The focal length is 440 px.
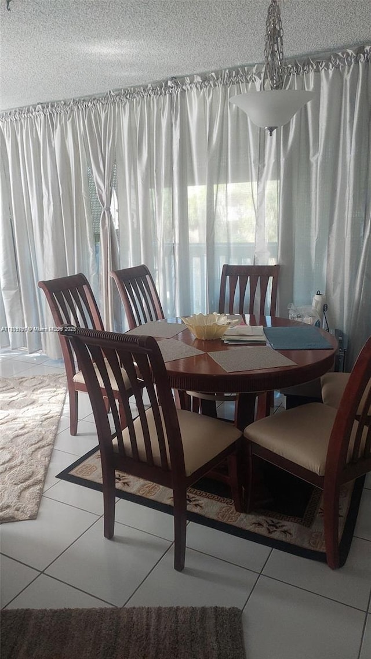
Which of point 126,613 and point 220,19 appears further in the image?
point 220,19

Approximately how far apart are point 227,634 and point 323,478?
625 mm

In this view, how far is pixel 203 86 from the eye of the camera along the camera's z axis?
3.26 meters

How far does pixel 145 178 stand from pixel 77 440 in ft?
7.05

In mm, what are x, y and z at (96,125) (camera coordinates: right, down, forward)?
(-763, -1752, 3779)

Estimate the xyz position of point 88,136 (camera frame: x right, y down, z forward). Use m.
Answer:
(-0.83, -1.67, 3.80)

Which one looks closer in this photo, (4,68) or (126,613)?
(126,613)

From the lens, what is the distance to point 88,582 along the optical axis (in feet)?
5.56

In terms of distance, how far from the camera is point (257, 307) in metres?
3.40

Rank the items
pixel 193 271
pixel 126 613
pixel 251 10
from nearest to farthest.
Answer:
pixel 126 613, pixel 251 10, pixel 193 271

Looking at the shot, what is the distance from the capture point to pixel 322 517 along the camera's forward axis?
202 cm

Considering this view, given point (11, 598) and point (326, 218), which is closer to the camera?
point (11, 598)

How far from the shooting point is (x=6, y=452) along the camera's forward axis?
2633 mm

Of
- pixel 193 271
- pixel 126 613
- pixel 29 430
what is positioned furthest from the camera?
pixel 193 271

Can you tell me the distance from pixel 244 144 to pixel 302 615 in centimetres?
292

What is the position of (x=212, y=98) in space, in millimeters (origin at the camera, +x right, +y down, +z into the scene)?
(199, -1700, 3252)

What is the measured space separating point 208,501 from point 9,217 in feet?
11.6

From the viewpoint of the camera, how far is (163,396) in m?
1.54

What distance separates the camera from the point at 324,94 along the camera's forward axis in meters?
2.91

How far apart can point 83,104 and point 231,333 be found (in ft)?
8.75

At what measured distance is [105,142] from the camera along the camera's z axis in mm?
3742

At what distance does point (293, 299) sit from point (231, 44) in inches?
67.4

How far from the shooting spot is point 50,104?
3918 mm
